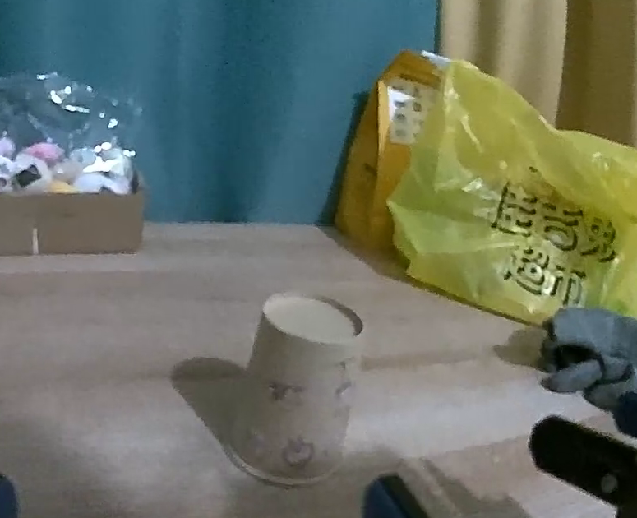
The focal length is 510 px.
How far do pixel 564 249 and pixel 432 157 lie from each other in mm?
174

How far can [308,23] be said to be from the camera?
0.586 m

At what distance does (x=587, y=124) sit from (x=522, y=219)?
432mm

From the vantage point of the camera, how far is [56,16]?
0.471 metres

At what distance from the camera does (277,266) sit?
1.754ft

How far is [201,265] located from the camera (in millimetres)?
505

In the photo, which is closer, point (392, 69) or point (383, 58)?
point (392, 69)

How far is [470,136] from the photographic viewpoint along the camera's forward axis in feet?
1.709

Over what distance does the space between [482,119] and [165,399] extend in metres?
0.427

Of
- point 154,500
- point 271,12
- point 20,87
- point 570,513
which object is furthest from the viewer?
point 271,12

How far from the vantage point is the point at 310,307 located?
261 millimetres

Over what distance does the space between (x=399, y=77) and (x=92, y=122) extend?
362mm

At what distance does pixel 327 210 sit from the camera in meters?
0.708

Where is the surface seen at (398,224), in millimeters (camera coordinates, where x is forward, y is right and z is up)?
(565, 90, 41)

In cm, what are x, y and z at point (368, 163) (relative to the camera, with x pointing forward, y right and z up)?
(63.8, 6.7, 12.2)

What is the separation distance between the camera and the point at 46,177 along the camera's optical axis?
1.463 ft

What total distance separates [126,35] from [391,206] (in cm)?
36.2

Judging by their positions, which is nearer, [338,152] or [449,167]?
[449,167]

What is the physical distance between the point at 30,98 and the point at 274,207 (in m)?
0.341

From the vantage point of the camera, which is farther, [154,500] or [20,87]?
[20,87]

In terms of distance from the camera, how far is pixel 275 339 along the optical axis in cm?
23.4

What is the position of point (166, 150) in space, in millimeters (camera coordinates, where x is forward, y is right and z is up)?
(605, -183, 140)

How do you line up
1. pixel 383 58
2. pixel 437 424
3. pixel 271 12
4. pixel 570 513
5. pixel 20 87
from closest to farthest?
pixel 570 513 → pixel 437 424 → pixel 20 87 → pixel 271 12 → pixel 383 58
